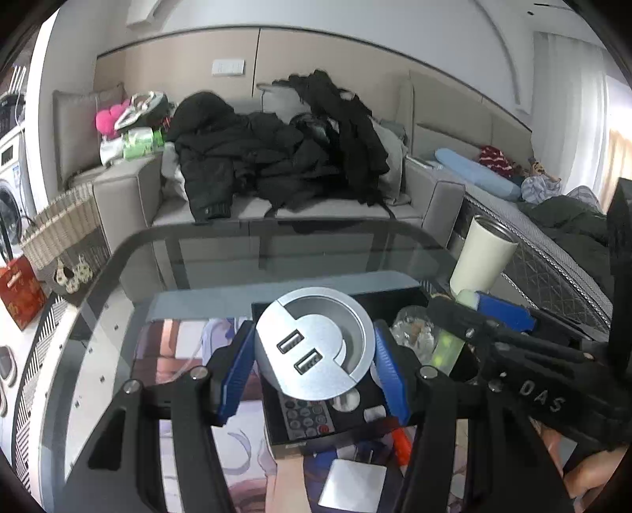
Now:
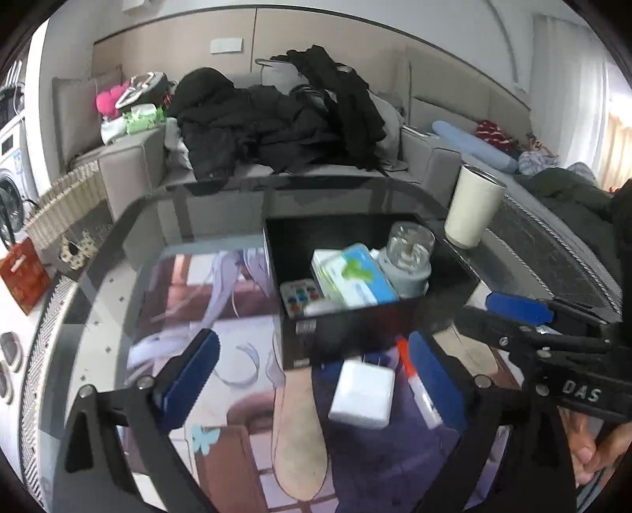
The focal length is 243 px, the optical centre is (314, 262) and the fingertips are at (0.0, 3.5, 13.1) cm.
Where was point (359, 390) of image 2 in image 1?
[350, 487]
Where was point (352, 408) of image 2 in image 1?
[341, 502]
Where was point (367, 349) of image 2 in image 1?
[360, 437]
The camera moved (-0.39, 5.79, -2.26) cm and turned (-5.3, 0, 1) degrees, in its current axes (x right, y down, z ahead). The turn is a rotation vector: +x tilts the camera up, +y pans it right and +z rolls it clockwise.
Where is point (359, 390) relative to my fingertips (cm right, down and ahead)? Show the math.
Same point in image 1: (350, 487)
Lens distortion: too large to triangulate
Depth ≈ 15.1 cm
Right of the camera ≈ 3.2 cm
Down from the camera ≈ 9.0 cm
Offset = (right, down, depth) - fingertips = (3.2, 9.0, 15.1) - (0.0, 3.5, 13.1) = (3.2, 5.5, 2.0) cm
Is that point where the fingertips would close? no
